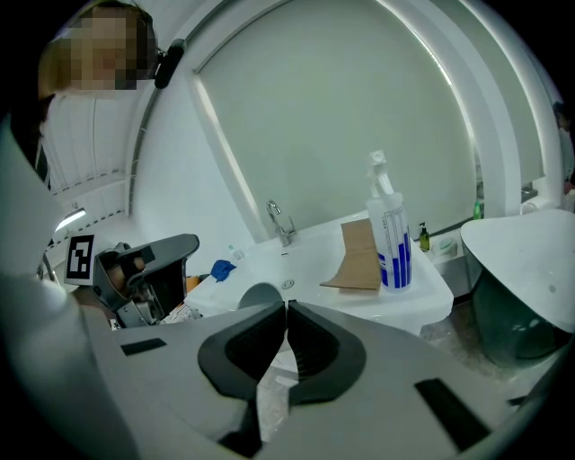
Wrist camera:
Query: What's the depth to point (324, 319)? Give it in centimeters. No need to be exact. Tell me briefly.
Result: Its depth is about 7 cm.
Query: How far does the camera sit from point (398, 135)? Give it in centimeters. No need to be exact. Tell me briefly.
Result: Approximately 49 cm.
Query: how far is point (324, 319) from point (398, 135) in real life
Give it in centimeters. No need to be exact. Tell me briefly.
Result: That's roughly 90 cm.
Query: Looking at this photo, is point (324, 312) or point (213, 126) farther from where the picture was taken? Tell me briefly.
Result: Point (213, 126) is deeper.
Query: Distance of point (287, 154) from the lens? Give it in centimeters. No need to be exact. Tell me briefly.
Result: Point (287, 154) sits about 75 cm away.
